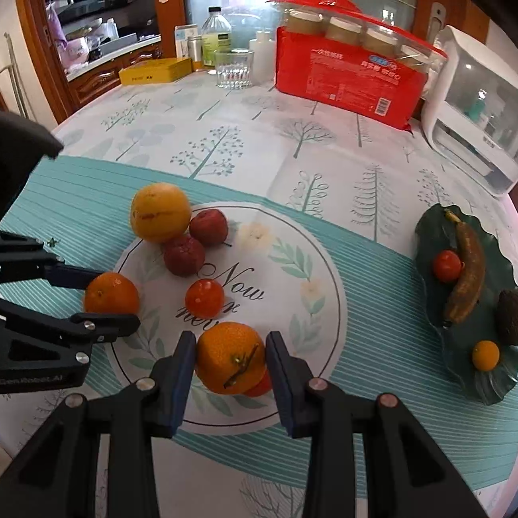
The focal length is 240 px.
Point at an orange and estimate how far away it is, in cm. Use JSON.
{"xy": [226, 348], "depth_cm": 11.3}
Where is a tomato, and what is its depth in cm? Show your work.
Pixel: (204, 297)
Edges: (185, 298), (224, 298)
Size in the image = 224 − 185 = 39 px
True size ≈ 2.8 cm
Distance = focal length × true size ÷ size in the image = 240 × 2.8 ÷ 39 = 17.2 cm
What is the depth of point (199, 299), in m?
0.168
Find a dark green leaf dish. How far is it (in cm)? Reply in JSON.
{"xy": [434, 231], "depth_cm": 19.2}
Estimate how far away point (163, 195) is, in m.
0.175
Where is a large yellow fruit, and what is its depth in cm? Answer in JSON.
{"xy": [159, 209], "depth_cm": 17.3}
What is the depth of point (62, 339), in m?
0.102
